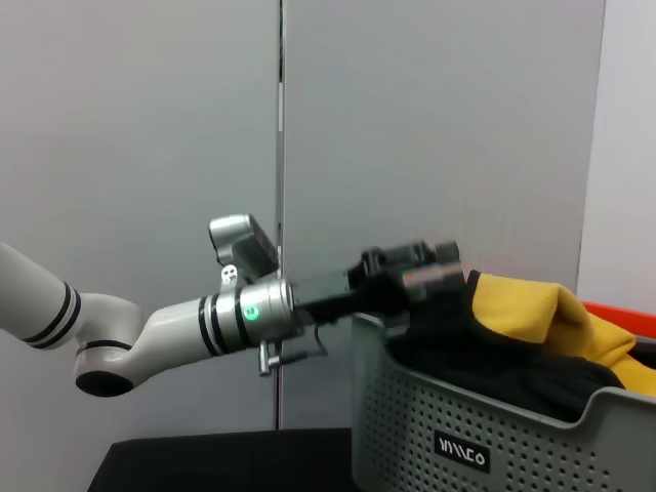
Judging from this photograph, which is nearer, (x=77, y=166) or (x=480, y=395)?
(x=480, y=395)

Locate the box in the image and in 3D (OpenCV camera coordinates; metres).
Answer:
(482, 432), at (0.116, 0.145, 0.492)

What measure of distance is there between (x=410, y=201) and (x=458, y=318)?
0.27 metres

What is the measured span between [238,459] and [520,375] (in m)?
0.36

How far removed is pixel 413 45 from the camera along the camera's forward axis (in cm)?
74.4

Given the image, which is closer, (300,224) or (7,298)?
(7,298)

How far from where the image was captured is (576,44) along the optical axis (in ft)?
2.64

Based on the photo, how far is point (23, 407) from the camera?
718 millimetres

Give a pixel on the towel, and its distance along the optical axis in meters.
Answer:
(533, 313), 0.516 meters

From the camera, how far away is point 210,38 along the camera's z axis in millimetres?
685

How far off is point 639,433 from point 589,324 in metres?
0.15

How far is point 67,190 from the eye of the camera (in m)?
0.68

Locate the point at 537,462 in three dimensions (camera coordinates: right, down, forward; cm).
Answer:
(15.1, 16.0, 46.6)

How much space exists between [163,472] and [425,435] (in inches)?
12.08

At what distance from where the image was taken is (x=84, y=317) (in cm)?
50.7

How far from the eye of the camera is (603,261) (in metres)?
0.82

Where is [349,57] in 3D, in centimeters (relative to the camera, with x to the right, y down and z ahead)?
(1.6, -22.1, 72.6)

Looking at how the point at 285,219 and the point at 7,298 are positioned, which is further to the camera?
the point at 285,219

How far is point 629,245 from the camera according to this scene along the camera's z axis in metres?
0.78
